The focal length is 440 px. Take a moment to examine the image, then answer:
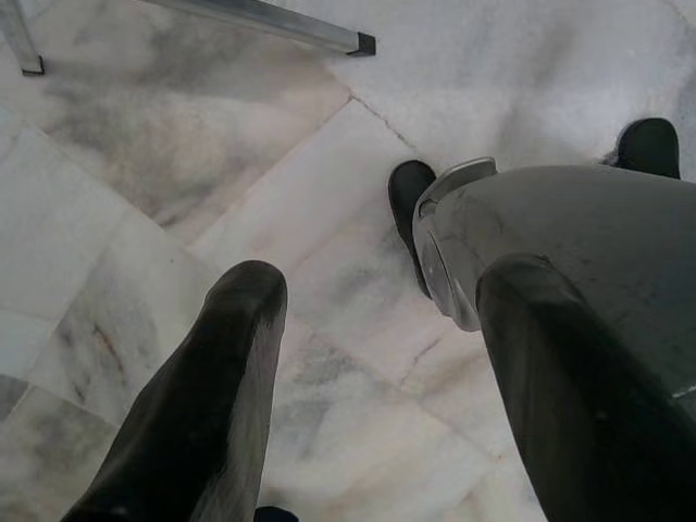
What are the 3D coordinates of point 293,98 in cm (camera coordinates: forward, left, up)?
(56.1, 7.7, 21.6)

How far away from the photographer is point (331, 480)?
0.700m

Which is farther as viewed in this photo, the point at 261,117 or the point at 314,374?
the point at 314,374

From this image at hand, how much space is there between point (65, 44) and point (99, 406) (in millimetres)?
520

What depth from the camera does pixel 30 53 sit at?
0.507 m

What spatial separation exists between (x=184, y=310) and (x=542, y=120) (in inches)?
21.72

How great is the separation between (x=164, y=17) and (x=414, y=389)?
601 mm

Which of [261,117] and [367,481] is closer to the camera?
[261,117]

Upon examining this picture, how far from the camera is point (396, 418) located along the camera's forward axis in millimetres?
666

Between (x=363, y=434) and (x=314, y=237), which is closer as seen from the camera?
(x=314, y=237)

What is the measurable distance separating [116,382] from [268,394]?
2.281ft

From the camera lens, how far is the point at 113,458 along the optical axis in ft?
0.240

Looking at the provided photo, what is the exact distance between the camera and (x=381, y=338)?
2.090ft

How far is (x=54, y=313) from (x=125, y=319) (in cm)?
10.9

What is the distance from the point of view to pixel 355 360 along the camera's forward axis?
0.647 meters

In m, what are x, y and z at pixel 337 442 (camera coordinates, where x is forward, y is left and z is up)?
(0.681, 0.025, -0.270)

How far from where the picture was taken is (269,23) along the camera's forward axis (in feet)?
1.308

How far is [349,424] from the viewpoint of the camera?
67.3 centimetres

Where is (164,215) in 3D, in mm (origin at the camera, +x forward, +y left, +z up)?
(606, 261, 71)

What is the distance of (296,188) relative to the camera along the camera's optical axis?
1.936ft

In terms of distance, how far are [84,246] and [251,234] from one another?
0.803 feet
